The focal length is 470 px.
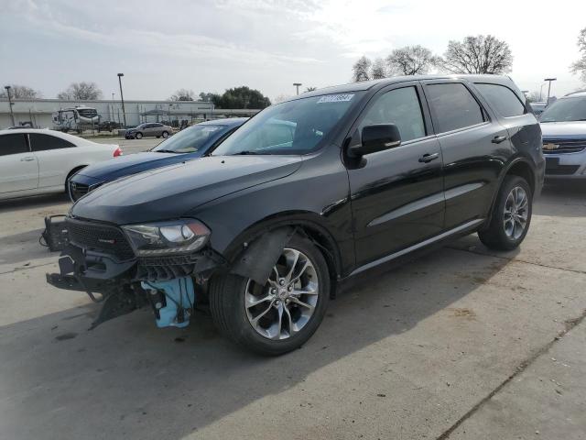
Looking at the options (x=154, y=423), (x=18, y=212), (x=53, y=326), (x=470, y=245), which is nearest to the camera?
(x=154, y=423)

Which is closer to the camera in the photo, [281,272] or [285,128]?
[281,272]

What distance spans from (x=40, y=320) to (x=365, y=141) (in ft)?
10.0

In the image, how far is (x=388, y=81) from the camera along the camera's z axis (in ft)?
13.1

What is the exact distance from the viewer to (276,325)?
3088 mm

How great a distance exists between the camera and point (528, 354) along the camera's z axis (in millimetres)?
2992

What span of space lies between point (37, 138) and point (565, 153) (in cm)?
984

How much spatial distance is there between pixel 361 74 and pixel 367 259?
2835 inches

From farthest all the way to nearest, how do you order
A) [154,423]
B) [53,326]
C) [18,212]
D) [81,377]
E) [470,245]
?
[18,212], [470,245], [53,326], [81,377], [154,423]

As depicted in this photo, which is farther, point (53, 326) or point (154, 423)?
point (53, 326)

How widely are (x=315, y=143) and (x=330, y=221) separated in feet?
2.09

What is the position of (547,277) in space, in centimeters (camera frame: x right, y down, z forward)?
(235, 53, 431)

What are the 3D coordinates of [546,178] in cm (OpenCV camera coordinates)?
(457, -75, 841)

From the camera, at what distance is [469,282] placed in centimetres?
427

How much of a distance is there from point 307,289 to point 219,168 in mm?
1050

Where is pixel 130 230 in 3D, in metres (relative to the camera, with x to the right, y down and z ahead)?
(-0.96, 0.06, 2.76)

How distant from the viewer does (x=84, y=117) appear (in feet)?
179

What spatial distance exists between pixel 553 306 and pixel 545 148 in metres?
5.49

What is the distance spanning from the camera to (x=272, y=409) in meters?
2.57

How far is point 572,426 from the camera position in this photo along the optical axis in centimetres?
231

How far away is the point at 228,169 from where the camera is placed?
3.23 metres

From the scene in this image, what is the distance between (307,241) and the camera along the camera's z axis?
313cm

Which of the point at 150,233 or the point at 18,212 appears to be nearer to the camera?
the point at 150,233
